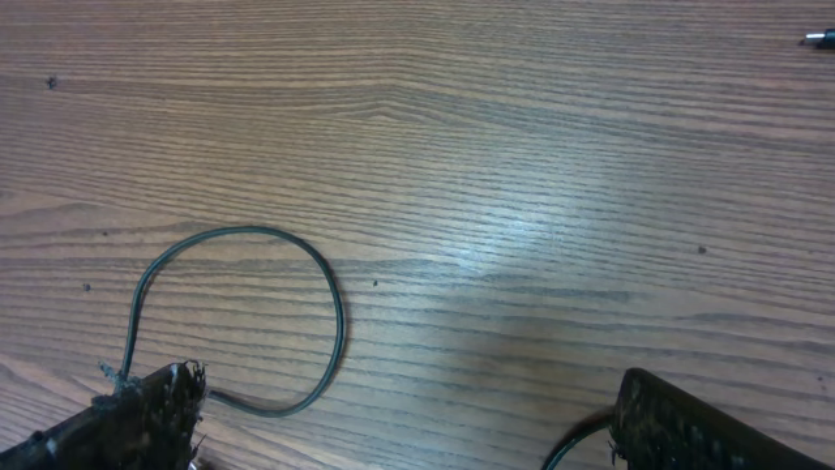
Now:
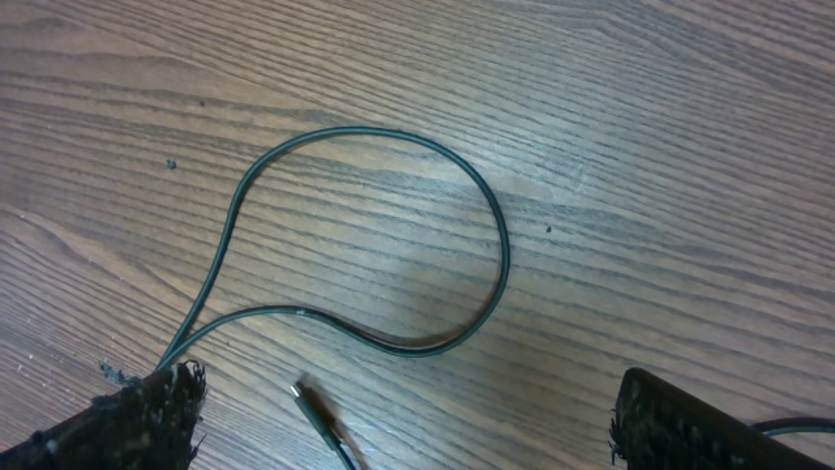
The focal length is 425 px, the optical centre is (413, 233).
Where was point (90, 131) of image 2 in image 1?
[25, 272]
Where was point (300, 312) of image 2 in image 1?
hidden
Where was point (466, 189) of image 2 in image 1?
[307, 263]
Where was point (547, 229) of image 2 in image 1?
[374, 283]
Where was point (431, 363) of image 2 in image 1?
[303, 419]
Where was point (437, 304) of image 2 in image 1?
[300, 365]
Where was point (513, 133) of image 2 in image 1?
[335, 210]
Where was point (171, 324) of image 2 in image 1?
hidden
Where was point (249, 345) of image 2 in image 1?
hidden
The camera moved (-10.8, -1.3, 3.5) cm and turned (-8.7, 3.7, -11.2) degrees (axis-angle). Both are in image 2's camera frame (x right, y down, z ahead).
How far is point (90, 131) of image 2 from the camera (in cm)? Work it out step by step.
Match in image 1: (25, 272)
Lens distortion: small
Corrected for the turn = (25, 272) rotated by (8.7, -3.7, 11.2) degrees = (-27, 123)
Disparity in x = -27 - 90 = -117 px
Pixels from centre = -27 - 413 = -440 px
Depth = (focal length * move right - pixels from centre * move ahead) / disparity = (425 * (-10.8) - (-440) * 3.5) / (-117) = (-4590 - (-1540)) / (-117) = -3050 / (-117) = 26.1 cm
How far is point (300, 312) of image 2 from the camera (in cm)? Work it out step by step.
Match in image 1: hidden, so can't triangulate
Depth by eye: about 23.0 cm
